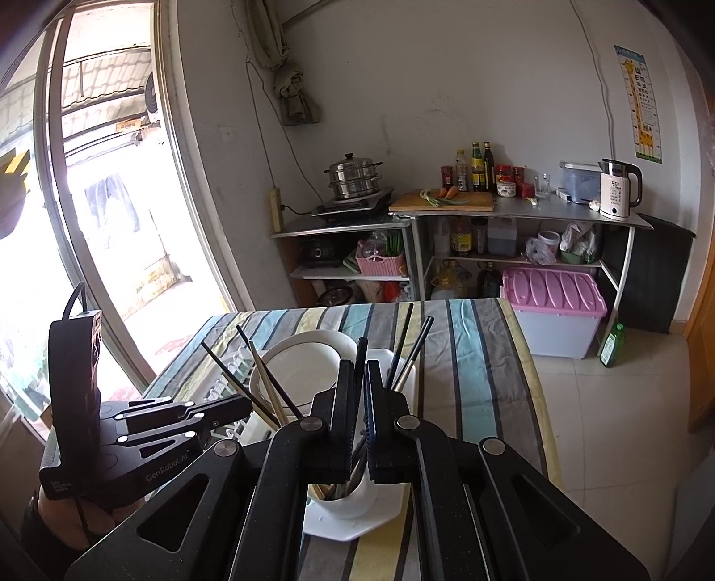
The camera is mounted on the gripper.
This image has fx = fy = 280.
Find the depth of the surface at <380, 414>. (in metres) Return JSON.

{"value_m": 0.083}

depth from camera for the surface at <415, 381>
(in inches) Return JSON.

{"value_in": 14.4}

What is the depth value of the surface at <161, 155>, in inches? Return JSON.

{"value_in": 78.9}

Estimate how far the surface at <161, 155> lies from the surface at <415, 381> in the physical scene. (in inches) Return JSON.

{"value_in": 121.6}

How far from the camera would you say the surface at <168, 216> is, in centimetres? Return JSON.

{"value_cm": 255.5}

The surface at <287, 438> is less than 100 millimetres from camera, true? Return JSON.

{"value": true}

